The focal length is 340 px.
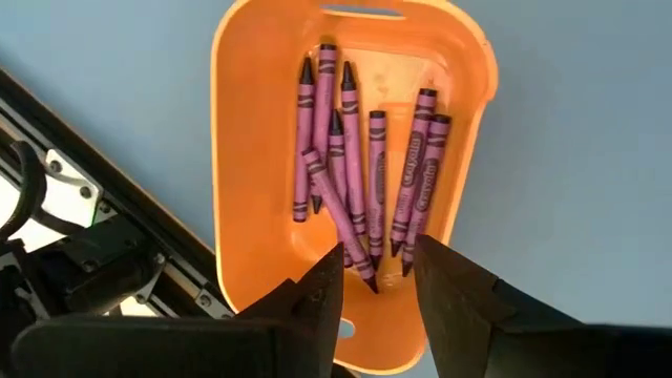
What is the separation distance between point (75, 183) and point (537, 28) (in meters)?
0.31

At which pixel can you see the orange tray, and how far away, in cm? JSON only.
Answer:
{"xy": [244, 158], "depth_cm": 16.0}

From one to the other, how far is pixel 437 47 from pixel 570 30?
52mm

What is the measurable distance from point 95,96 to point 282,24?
18.5cm

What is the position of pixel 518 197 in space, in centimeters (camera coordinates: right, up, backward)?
(8.8, -0.3, -16.6)

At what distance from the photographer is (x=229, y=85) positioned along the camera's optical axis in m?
0.14

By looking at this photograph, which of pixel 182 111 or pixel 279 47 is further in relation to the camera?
pixel 182 111

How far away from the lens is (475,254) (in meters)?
0.18

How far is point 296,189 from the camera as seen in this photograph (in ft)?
0.63

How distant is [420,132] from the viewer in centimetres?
16.1

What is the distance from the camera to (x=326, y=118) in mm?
175

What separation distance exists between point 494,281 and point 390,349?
112 mm

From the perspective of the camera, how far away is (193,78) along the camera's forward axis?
0.21m

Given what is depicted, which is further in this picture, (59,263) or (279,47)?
(59,263)

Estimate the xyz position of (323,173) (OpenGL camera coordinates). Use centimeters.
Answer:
(-0.8, 1.0, -18.1)

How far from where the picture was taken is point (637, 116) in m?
0.14

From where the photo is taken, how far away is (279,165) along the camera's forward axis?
186 mm

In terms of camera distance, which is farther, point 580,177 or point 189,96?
point 189,96
